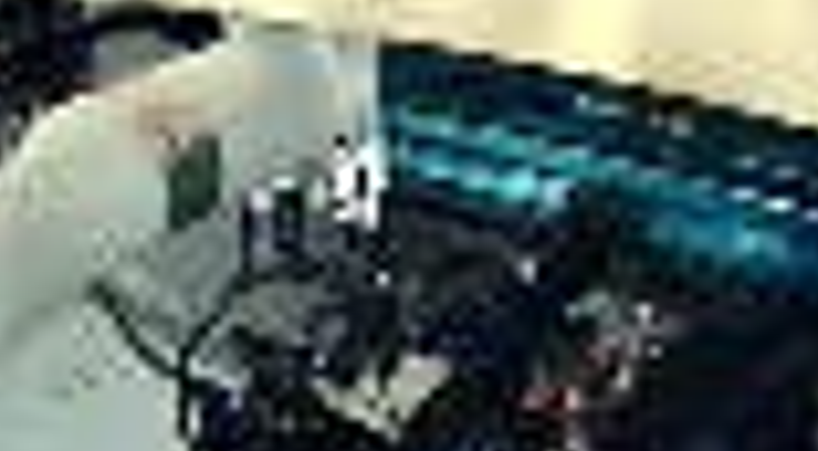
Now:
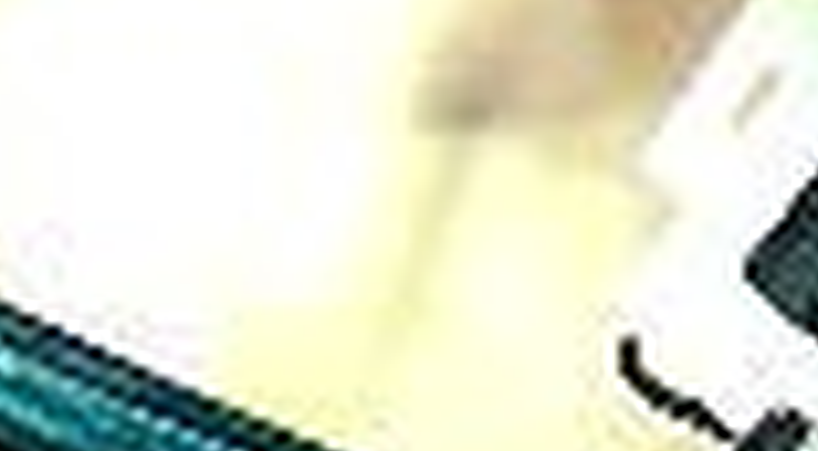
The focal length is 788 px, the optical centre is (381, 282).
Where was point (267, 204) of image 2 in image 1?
out of view
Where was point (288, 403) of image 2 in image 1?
[709, 79]
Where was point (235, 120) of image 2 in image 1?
out of view
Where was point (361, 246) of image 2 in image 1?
out of view
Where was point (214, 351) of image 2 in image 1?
[649, 49]
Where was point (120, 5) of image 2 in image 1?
out of view
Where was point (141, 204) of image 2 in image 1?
out of view
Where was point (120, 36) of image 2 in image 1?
out of view
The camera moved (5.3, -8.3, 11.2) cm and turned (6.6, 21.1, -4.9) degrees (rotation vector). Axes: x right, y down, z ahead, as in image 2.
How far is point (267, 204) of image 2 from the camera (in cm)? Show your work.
Same point in image 1: out of view, so can't triangulate
Depth by eye ~ 23.8 cm
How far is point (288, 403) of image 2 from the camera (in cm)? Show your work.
Same point in image 1: (709, 79)
Lens distortion: too large to triangulate
Depth by eye ~ 26.1 cm
